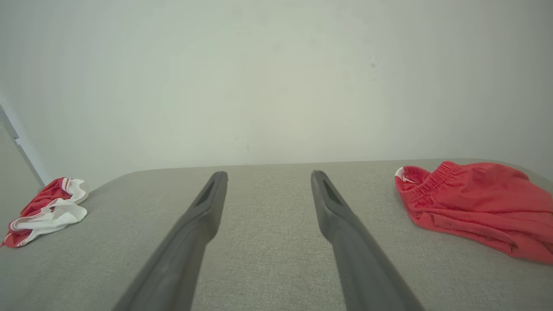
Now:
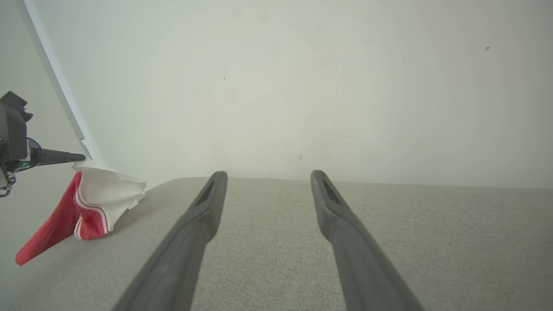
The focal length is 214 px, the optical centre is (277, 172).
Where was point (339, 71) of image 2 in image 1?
[276, 81]
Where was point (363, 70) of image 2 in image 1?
[294, 82]
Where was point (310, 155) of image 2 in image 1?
[257, 148]
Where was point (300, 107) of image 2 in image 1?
[247, 108]
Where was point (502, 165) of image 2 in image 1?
[387, 152]
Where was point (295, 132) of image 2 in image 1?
[244, 129]
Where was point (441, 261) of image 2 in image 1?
hidden
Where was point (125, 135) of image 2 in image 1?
[69, 131]
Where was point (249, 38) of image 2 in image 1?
[200, 47]
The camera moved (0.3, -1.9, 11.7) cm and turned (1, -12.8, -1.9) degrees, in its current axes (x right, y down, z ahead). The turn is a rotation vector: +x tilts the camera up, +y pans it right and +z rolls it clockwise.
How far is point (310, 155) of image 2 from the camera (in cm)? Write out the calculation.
Match in image 1: (257, 148)
Lens distortion: small
Corrected for the turn = (257, 148) rotated by (-1, 12.8, 1.9) degrees = (306, 152)
Shift in x = 306 − 310 = -4 px, too small to triangulate
Depth ≈ 54.9 cm
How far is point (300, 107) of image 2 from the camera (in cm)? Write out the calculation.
Match in image 1: (247, 108)
Lens distortion: small
Corrected for the turn = (247, 108) rotated by (-1, 12.8, 1.9) degrees = (297, 112)
Shift in y = 112 − 107 = 5 px, too small to triangulate
Depth ≈ 51.8 cm
